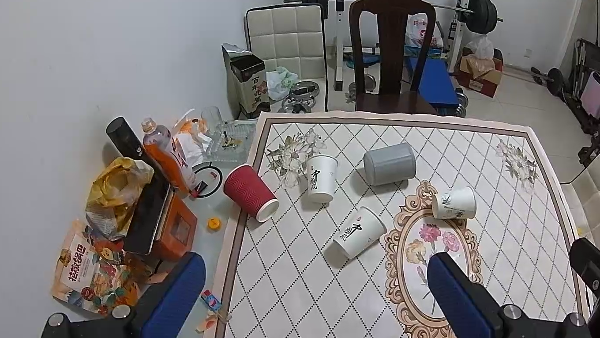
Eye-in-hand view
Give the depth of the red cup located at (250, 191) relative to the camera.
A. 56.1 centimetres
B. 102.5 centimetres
A. 56.1 centimetres
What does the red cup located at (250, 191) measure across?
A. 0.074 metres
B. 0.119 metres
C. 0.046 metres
A. 0.074 metres
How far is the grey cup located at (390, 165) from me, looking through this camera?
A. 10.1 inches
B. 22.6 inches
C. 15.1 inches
B. 22.6 inches
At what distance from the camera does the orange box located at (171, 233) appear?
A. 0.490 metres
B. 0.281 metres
A. 0.490 metres
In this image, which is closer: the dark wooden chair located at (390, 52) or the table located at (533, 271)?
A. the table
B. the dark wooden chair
A. the table
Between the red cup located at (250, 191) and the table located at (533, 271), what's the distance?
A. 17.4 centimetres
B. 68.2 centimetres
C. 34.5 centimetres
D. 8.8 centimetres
B. 68.2 centimetres
